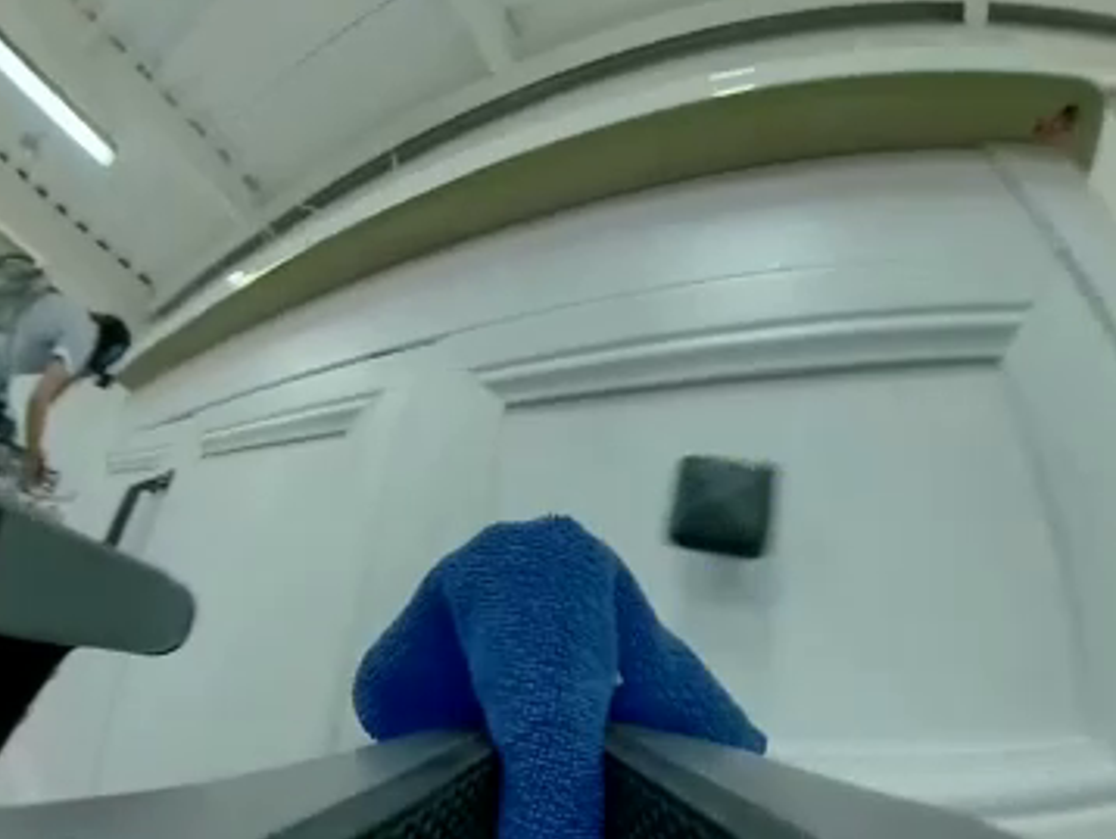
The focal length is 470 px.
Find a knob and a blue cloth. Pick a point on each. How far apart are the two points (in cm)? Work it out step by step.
Knob: pixel (724, 503), depth ≈ 13.1 cm
Blue cloth: pixel (537, 762), depth ≈ 8.4 cm
Gap across the image ≈ 7.1 cm
Depth gap = 13.1 - 8.4 = 4.7 cm
Straight-line distance = √(gap across the image² + depth gap²) = √(7.1² + 4.7²) = 8.5 cm
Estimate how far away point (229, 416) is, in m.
0.35
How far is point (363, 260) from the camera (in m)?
0.32
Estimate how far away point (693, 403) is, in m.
0.17
